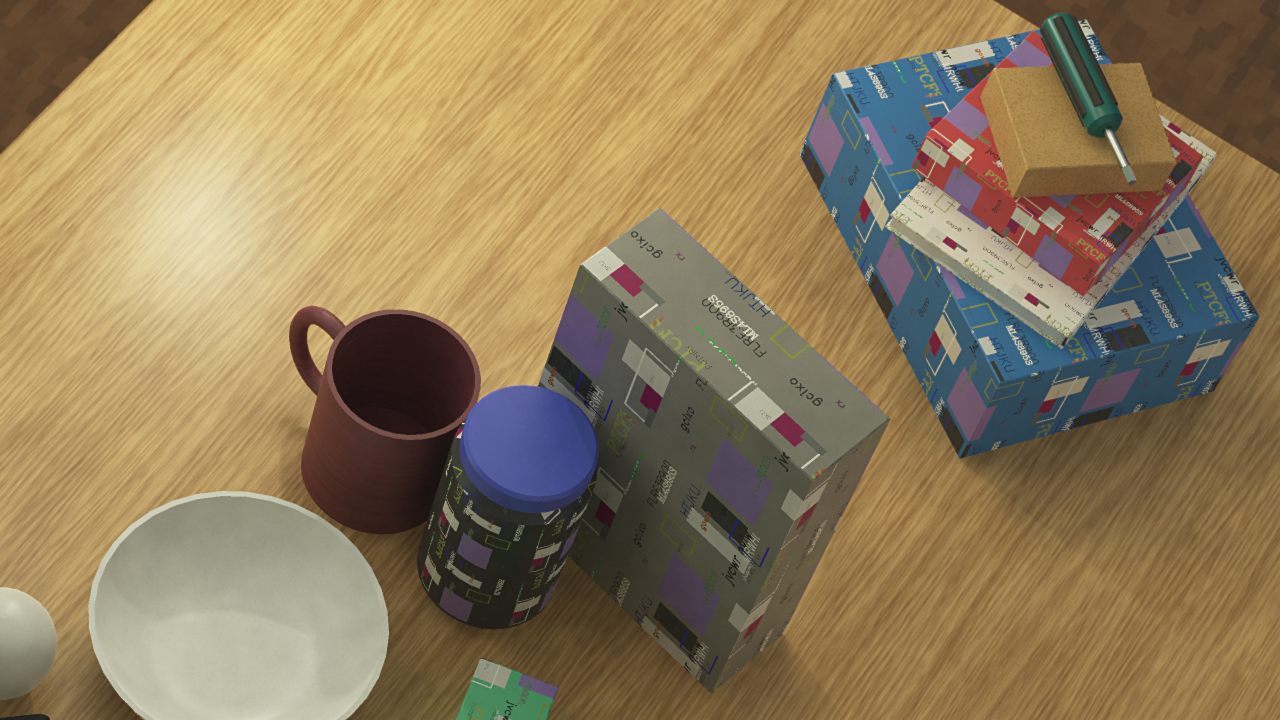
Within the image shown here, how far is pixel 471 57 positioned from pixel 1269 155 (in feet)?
4.360

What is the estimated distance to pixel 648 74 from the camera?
7.141 ft

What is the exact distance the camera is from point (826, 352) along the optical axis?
208.9 cm

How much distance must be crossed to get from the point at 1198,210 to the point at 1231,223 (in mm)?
21

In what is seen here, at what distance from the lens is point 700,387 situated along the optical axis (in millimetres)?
1797

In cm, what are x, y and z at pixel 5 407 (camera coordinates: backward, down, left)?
(-195.1, 2.5, 33.9)

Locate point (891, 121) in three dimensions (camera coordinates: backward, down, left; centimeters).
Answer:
(-209.2, -13.7, -14.4)

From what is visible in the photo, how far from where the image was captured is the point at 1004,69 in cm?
203.6

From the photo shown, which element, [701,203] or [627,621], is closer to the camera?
[627,621]

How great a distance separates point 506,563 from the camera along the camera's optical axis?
187.6 cm

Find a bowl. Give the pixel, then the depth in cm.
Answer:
(237, 613), 190.6 cm

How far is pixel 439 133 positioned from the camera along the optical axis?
6.947 ft

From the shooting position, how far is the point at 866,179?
2.095 metres

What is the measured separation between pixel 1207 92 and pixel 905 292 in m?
1.317

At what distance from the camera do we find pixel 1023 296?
79.74 inches

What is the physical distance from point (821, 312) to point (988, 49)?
187 mm

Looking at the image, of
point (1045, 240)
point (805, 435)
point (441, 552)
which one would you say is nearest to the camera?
point (805, 435)

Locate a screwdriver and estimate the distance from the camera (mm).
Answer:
(1084, 82), 2016 mm
